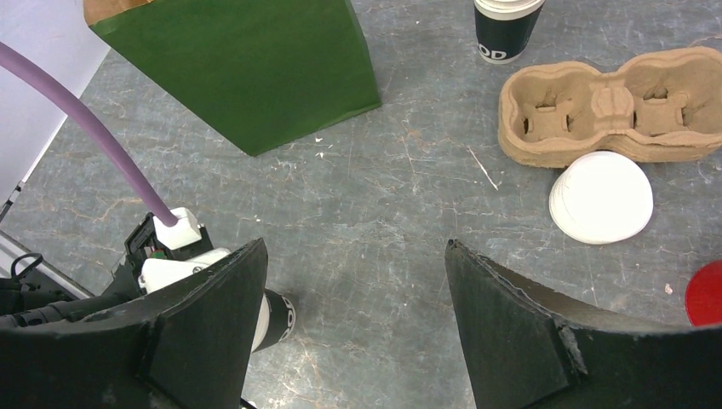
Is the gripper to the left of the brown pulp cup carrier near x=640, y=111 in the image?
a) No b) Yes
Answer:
b
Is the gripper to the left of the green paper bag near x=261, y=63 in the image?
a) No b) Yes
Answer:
a
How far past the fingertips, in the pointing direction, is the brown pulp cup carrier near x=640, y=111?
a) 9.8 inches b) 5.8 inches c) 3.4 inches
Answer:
a
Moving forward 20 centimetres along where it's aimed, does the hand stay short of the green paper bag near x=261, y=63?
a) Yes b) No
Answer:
a
